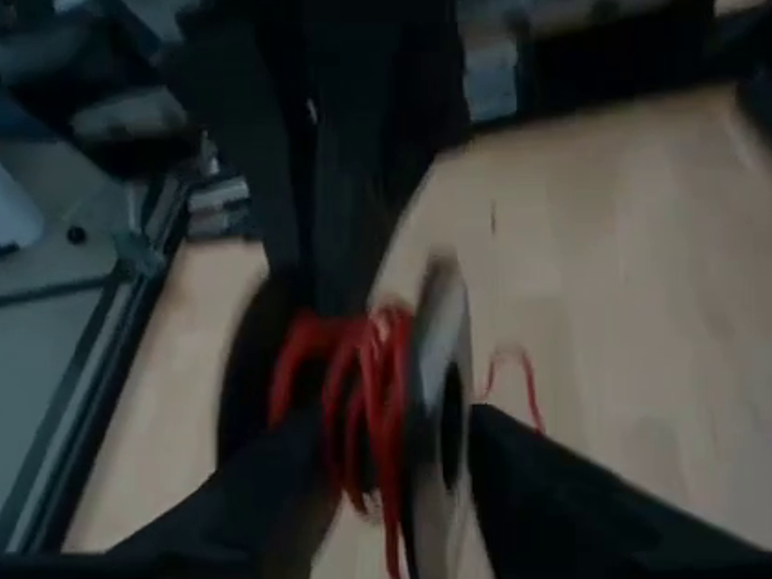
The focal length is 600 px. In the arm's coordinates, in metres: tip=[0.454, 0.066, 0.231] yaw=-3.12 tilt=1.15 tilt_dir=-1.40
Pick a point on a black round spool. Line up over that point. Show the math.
Black round spool: at (436, 495)
Where the gripper would land: (398, 432)
Offset right in the picture ~ 0.006 m
Offset up in the picture ~ -0.013 m
Picture right, in the arm's axes = (cos(yaw), sin(yaw)) = (cos(-3.12), sin(-3.12)) = (-1.000, -0.022)
Picture up, in the arm's axes = (-sin(yaw), cos(yaw)) = (0.022, -1.000)
Move = offset right * picture right + offset up * picture up = 0.006 * (-1.000, -0.022) + (-0.013) * (0.022, -1.000) = (-0.006, 0.013) m
Target = tip + move = (0.454, 0.066) + (-0.006, 0.013) = (0.448, 0.079) m
Distance to move = sqrt((-0.006)**2 + 0.013**2) = 0.014 m
Lined up already (within 0.02 m)? 0.014 < 0.02, so yes
